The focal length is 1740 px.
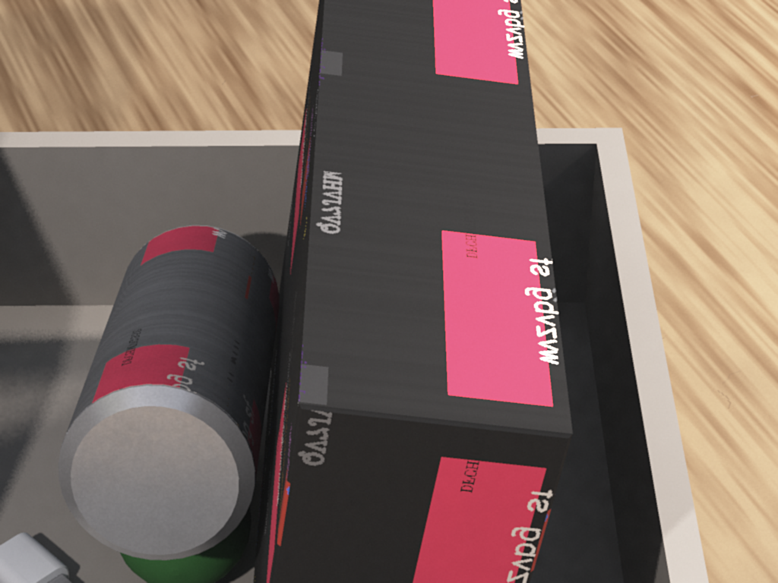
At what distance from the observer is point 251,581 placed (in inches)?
21.69

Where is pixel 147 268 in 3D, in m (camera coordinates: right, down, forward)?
(-0.076, -0.007, 0.549)

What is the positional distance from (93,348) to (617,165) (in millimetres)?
203

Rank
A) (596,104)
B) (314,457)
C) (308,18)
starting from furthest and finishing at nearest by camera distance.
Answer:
(308,18)
(596,104)
(314,457)

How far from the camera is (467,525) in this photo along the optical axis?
0.389m

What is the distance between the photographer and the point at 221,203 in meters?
0.633

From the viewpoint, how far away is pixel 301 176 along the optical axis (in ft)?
1.746

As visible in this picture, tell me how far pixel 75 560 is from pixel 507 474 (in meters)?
0.224

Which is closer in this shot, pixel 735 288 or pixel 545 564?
pixel 545 564

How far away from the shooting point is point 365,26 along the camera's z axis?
0.498 m

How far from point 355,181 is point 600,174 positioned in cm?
18.9

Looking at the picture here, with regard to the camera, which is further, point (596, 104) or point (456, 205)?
point (596, 104)

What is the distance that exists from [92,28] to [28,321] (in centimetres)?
22.7

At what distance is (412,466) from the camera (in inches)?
14.89

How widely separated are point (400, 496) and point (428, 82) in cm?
14.0

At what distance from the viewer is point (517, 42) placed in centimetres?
50.4

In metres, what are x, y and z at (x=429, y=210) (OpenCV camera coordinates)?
(0.010, -0.020, 0.431)

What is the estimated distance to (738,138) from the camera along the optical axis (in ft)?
2.477

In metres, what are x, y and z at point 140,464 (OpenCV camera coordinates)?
(-0.066, 0.046, 0.464)

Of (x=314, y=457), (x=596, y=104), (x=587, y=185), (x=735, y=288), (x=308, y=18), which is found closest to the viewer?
(x=314, y=457)

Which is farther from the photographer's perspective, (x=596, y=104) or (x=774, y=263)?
(x=596, y=104)

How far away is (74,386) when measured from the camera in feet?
2.053

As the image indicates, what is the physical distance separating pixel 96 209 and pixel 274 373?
0.110 m
